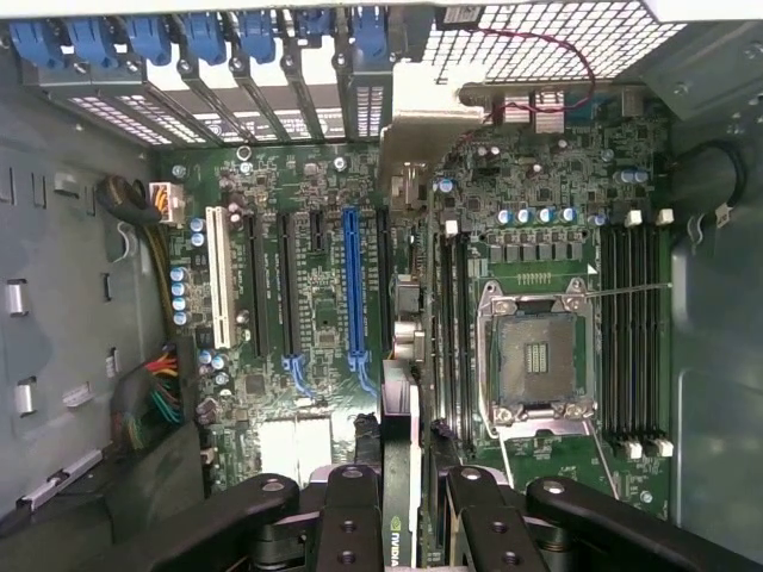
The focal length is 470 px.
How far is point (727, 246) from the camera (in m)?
0.257
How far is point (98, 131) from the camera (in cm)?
23.3
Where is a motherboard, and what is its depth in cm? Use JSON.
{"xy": [528, 259], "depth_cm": 29.4}
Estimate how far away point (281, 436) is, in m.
0.299
